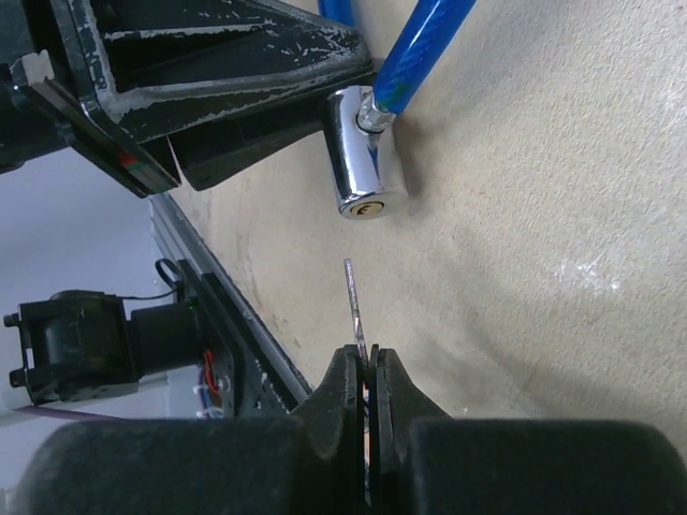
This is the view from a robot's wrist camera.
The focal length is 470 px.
### How long would a straight line from the surface at (144, 223) to the surface at (112, 285) be (centimetres)? Reply in plain English.
Around 10.6 cm.

### The surface at (442, 76) vs the surface at (627, 33), which is nearer the lens? Reply in plain English.
It looks like the surface at (627, 33) is nearer.

### ok so the surface at (247, 380) and the surface at (112, 285), which one is further away from the camera in this shot
Reply in plain English.
My answer is the surface at (112, 285).

### Checking: how far is the surface at (277, 239) from my camera right now (centimetres)? Reply in plain English.
Depth: 29.5 cm.

### From the camera's point of view, which is nearer: the surface at (144, 223) or the surface at (534, 96)? Reply in plain English.
That would be the surface at (534, 96).

